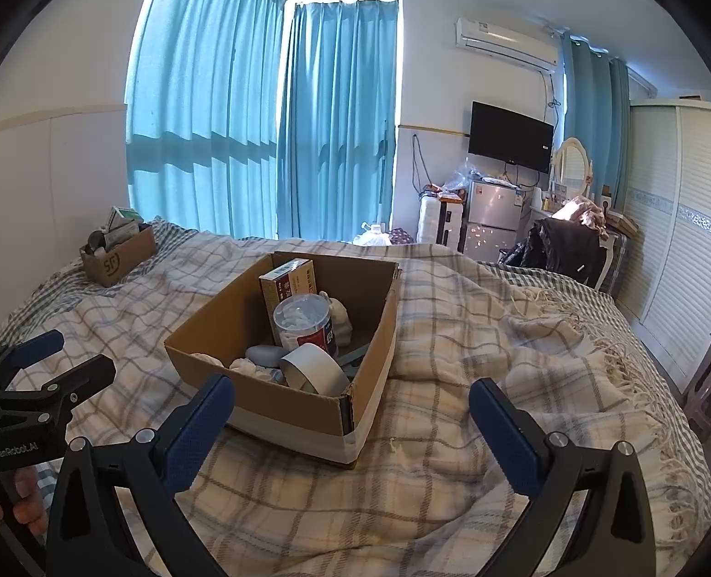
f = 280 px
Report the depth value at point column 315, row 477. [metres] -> 0.212 metres
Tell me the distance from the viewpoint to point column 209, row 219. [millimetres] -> 1376 millimetres
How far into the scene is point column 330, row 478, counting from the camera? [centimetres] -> 20.8 centimetres
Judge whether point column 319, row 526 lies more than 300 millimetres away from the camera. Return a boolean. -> false
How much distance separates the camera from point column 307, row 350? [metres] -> 0.248 metres
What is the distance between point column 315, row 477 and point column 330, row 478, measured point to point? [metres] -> 0.014 metres
